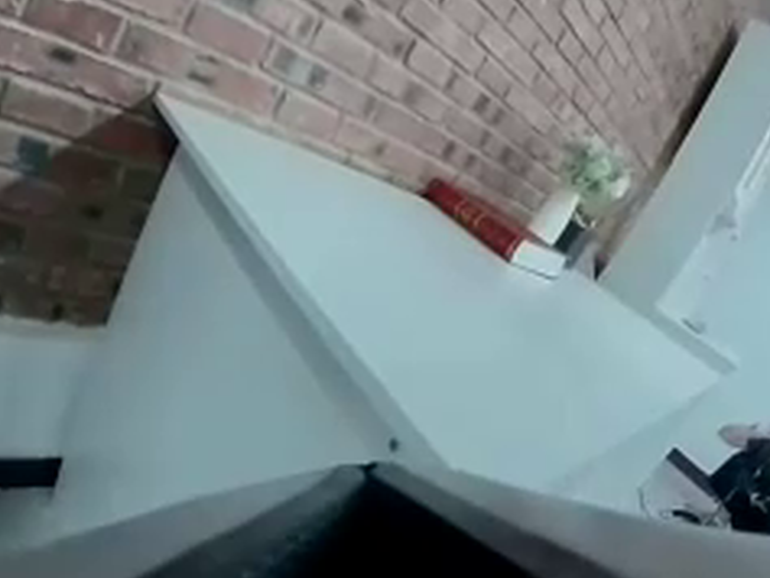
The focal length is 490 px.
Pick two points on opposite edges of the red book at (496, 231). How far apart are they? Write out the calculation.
Physical span ≈ 30.8 cm
Edges: (427, 185), (556, 271)
Span in the image = sqrt((556 - 427)^2 + (271 - 185)^2) = 155 px
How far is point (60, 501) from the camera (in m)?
0.705
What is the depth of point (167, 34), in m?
0.575
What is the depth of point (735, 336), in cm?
226.9
